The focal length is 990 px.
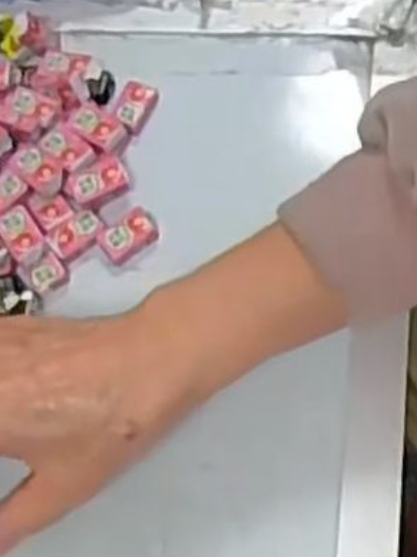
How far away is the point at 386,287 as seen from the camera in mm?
381

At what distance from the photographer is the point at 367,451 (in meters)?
0.41

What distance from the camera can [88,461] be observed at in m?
0.38

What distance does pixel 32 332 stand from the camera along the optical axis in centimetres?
39.5

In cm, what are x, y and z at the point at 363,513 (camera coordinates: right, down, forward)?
(6.2, 9.4, 40.0)

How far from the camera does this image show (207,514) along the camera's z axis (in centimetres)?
41.5

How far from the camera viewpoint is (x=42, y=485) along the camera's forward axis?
0.39 metres

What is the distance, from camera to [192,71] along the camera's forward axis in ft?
1.67

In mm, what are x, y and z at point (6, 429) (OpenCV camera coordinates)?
(-75, 56, 371)

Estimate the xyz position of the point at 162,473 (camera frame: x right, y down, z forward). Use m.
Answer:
(-0.019, 0.082, 0.422)

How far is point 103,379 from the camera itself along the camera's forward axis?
37.5 centimetres

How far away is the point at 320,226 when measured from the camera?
377mm
